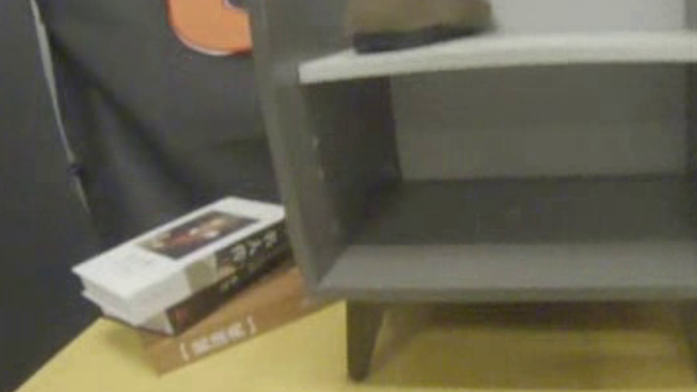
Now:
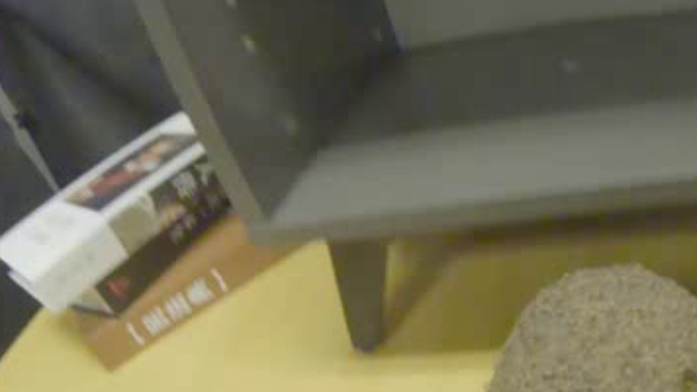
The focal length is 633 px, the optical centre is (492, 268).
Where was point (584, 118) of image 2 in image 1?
[519, 246]
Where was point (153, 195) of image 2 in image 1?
[216, 255]
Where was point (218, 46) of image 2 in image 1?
[305, 172]
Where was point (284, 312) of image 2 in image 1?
[302, 349]
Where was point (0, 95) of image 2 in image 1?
[66, 144]
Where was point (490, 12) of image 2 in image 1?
[474, 160]
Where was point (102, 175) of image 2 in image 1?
[169, 232]
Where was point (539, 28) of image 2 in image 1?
[506, 175]
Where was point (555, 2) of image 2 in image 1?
[520, 158]
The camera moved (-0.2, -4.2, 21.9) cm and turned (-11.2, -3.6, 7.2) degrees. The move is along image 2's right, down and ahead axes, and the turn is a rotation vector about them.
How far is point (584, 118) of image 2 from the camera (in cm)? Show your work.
In image 1: (519, 246)
Lens distortion: too large to triangulate
Depth by eye ≈ 36.3 cm
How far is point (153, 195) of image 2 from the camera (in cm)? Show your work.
In image 1: (216, 255)
Lens distortion: too large to triangulate
Depth by eye ≈ 47.7 cm
